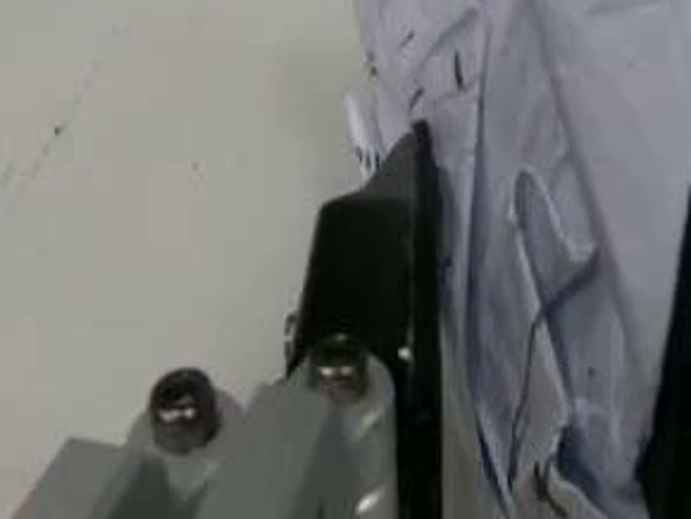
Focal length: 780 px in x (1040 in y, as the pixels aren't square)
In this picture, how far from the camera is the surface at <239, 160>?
I'd say 0.165 meters.

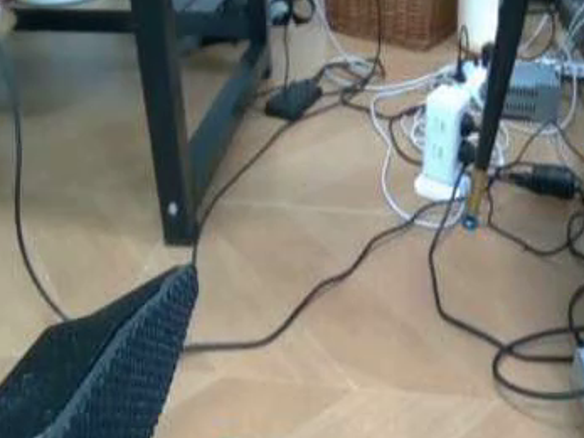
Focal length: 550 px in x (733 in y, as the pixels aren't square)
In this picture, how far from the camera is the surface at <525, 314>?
I'd say 0.838 meters.

